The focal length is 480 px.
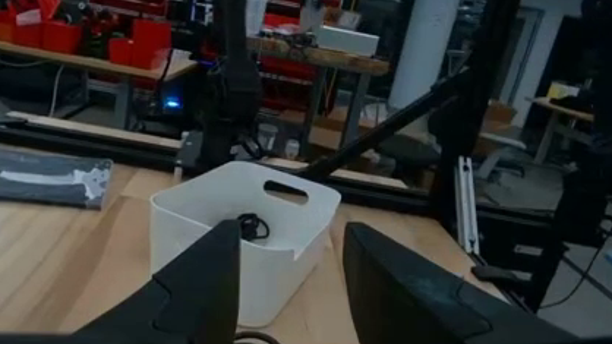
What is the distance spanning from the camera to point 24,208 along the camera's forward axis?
507 mm

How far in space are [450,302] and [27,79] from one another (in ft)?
11.930

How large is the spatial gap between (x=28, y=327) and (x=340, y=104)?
98.14 inches

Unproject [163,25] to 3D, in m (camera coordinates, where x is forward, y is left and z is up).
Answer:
(2.117, 0.661, 0.676)

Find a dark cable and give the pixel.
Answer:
(252,226)

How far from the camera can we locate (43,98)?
3076mm

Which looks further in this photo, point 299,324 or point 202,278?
point 299,324

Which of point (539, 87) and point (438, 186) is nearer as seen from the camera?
point (438, 186)

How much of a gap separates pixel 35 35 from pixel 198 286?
2652mm

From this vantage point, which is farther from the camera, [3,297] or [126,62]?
[126,62]

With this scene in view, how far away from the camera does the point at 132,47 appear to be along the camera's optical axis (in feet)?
6.960

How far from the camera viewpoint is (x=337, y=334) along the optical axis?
1.405 feet

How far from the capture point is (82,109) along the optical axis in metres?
3.261

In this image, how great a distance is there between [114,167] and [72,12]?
2.074 m

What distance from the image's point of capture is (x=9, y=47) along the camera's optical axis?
217.6cm

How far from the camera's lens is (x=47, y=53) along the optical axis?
2.187m

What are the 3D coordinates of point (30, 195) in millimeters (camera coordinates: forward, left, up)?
(531, 329, -28)

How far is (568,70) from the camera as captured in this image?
4.723 meters
